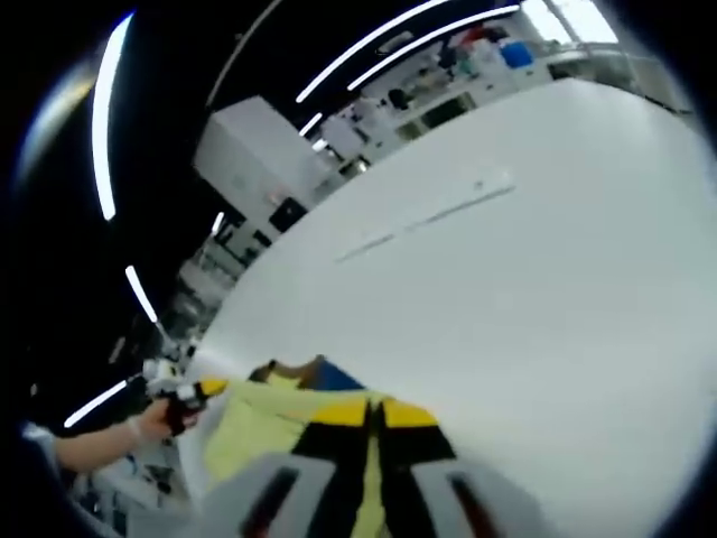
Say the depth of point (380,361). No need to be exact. 0.20 metres
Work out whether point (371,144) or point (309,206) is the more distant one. point (309,206)
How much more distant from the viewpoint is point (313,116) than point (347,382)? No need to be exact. 4.30 metres
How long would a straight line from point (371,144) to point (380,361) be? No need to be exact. 2.25 metres
